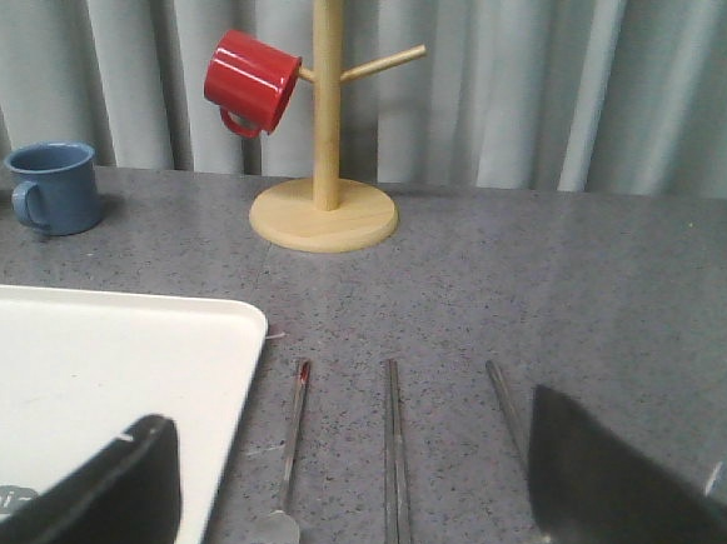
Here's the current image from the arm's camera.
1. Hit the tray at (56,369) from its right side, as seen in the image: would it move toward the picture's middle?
No
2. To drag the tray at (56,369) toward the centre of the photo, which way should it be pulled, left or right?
Right
